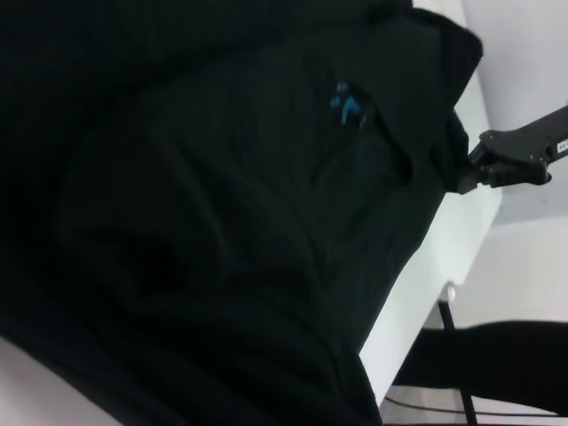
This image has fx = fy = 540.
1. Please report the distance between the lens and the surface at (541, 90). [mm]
827 mm.
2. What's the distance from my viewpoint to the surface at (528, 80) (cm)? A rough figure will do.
83 cm.
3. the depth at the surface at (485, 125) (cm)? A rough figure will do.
83 cm.
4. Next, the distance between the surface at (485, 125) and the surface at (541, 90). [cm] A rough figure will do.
10 cm.
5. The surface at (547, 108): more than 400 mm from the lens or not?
Yes.
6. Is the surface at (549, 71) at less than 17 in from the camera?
No.
